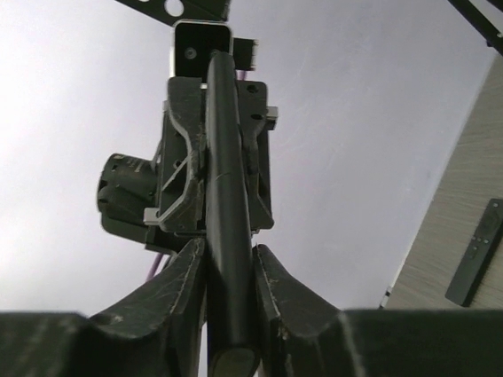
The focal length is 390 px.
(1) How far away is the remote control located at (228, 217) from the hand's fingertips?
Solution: 22mm
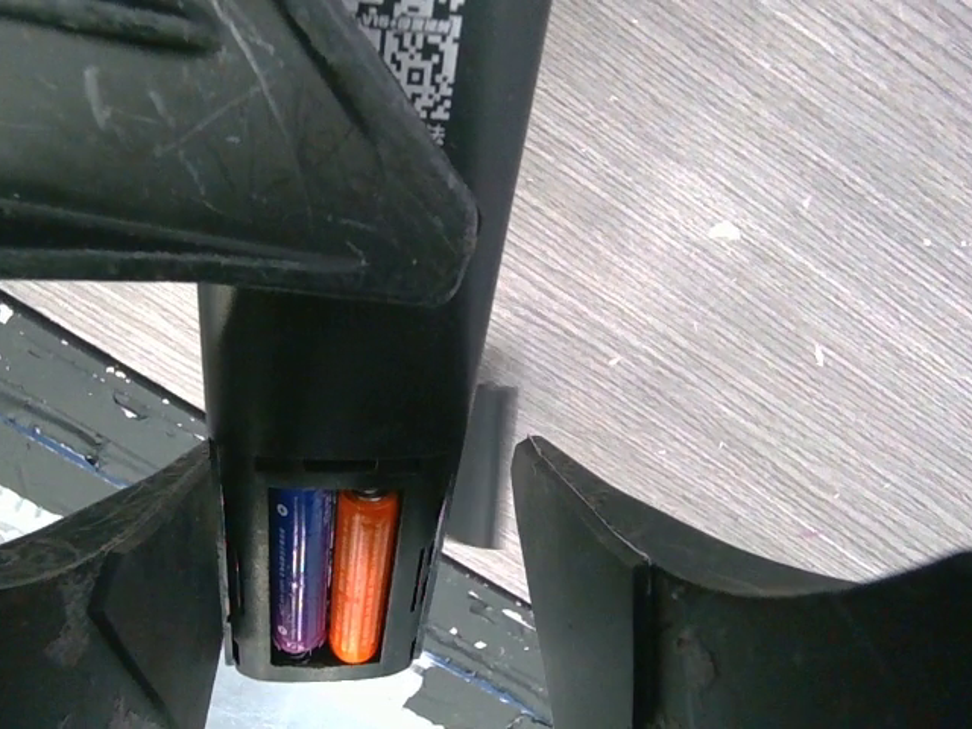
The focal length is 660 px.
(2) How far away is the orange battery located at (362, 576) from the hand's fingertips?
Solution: 46mm
